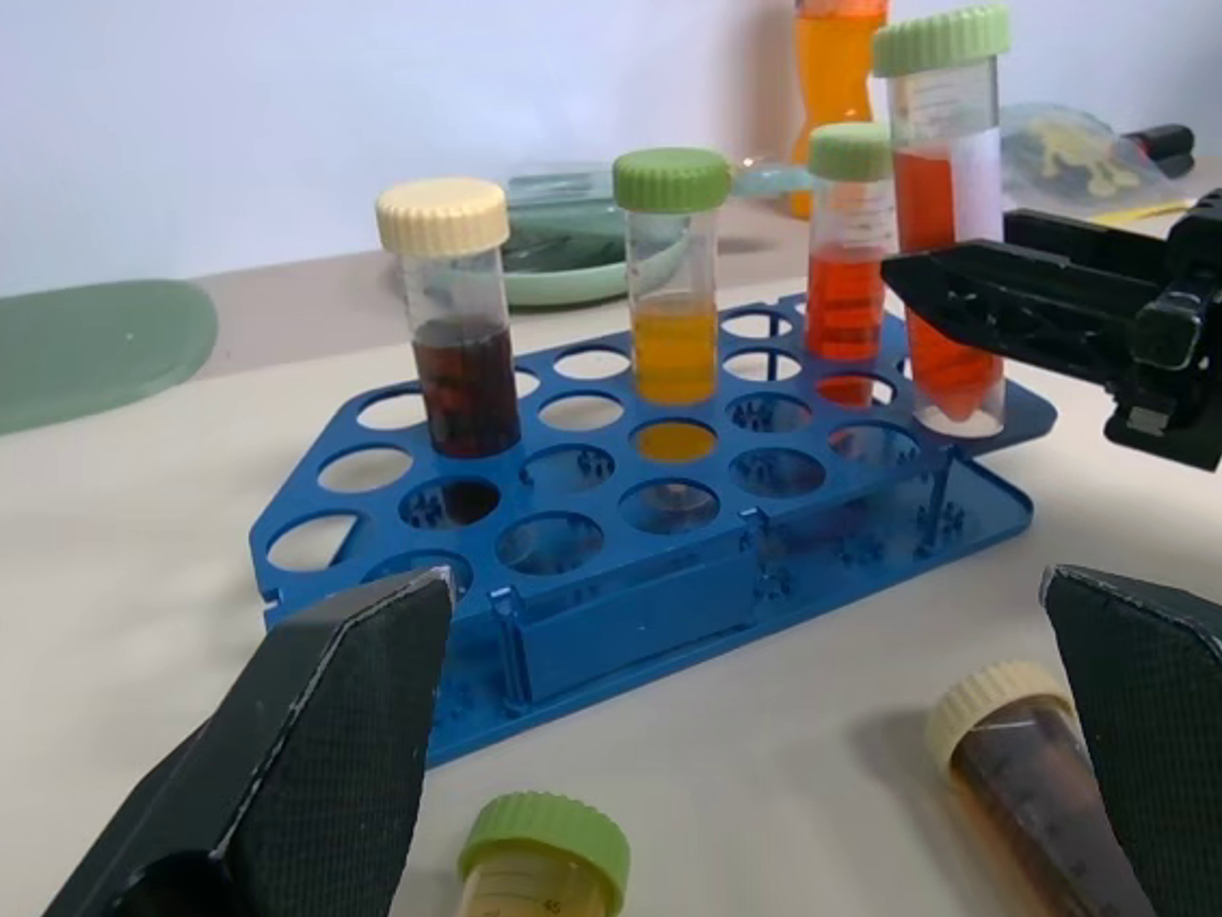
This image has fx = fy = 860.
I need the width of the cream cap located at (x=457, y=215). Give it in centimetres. 3.2 cm
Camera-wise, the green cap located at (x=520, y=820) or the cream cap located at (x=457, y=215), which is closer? the green cap
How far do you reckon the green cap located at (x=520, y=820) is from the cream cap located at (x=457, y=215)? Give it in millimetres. 146 mm
